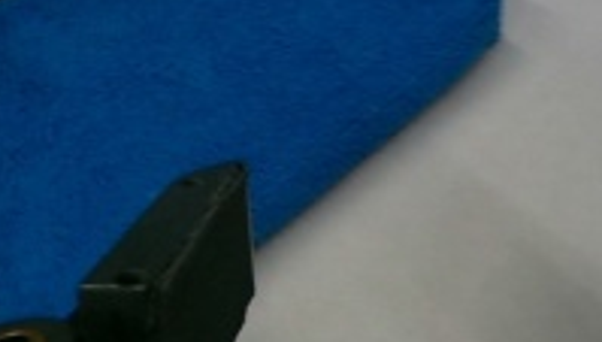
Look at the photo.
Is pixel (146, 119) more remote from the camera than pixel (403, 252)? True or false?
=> True.
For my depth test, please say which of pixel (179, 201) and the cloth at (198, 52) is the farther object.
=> The cloth at (198, 52).
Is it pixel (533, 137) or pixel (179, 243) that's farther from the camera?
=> Pixel (533, 137).
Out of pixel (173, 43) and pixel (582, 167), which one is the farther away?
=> Pixel (173, 43).
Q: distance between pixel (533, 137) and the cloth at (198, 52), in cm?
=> Approximately 10.2 centimeters.
